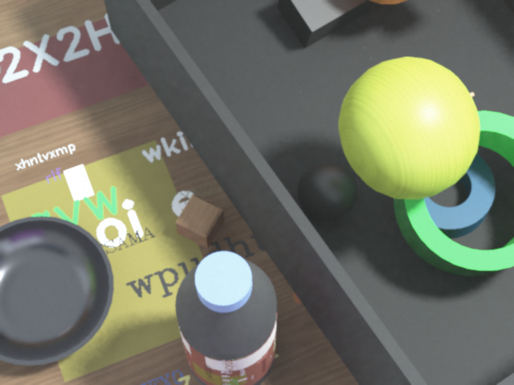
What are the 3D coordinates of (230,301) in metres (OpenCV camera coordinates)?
(-0.014, 0.057, 0.601)

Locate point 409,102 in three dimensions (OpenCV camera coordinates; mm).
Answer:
(85, -50, 640)

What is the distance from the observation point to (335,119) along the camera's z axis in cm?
80.9

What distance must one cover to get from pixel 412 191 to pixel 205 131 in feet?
0.494

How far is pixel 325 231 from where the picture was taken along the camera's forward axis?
77.7 cm

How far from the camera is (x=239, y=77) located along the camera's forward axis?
0.822 m

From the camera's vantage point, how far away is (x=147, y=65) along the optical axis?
0.792 metres

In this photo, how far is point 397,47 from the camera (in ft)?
2.725

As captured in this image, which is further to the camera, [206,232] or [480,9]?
[480,9]

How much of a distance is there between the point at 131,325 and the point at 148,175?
0.108 metres

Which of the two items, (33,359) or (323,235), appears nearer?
(33,359)

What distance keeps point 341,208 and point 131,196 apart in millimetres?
147

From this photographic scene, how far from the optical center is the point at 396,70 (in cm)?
65.4

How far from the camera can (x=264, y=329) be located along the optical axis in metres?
0.640

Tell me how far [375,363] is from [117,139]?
0.843 feet

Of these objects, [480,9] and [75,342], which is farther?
[480,9]

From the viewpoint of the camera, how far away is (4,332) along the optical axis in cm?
74.8
